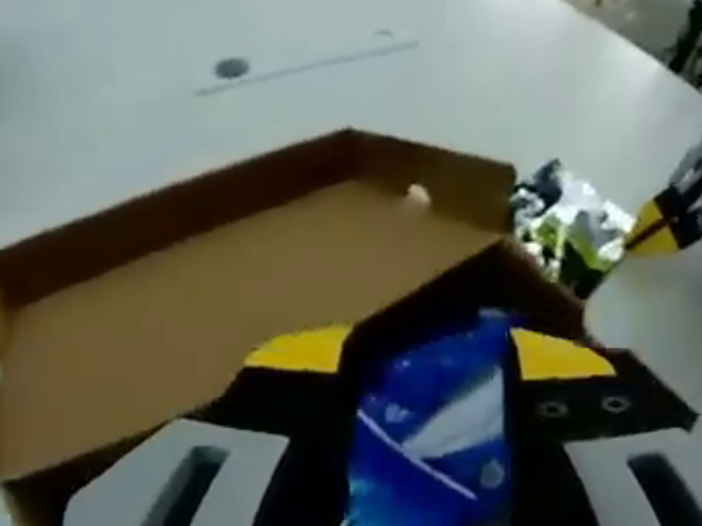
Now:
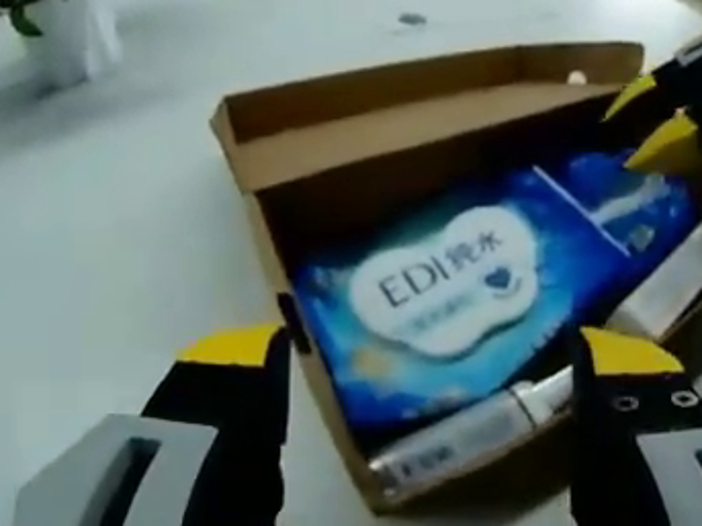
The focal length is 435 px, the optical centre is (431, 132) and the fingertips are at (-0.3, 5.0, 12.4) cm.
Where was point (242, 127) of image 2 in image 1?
[12, 288]
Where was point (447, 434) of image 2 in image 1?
out of view
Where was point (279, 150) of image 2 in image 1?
[48, 327]
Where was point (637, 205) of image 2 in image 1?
[483, 434]
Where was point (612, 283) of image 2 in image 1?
out of view
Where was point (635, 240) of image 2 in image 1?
[483, 479]
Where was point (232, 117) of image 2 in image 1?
out of view
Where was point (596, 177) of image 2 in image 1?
[421, 382]
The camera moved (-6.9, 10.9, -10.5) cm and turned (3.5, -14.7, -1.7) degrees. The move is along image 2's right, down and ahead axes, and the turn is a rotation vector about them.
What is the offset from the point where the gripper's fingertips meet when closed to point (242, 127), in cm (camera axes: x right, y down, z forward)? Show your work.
Same point in image 1: (12, 288)
Lens distortion: too large to triangulate
Depth by eye ≈ 33.1 cm
Right of the camera ≈ -15.4 cm
Down from the camera ≈ -0.4 cm
Offset = (right, down, depth) − fingertips = (-15.4, -0.4, 33.1) − (-0.3, 5.0, 12.4) = (-15.1, -5.4, 20.7) cm
If I closed now, would that point be between the fingertips? no
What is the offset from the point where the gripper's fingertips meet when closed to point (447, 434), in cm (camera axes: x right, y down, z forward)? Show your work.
Same point in image 1: out of view, so can't triangulate
Depth by eye ≈ 16.4 cm
Right of the camera ≈ 0.7 cm
Down from the camera ≈ 13.8 cm
Offset = (right, down, depth) − fingertips = (0.7, 13.8, 16.4) − (-0.3, 5.0, 12.4) = (1.0, 8.8, 4.0) cm
If I closed now, would that point be between the fingertips? no
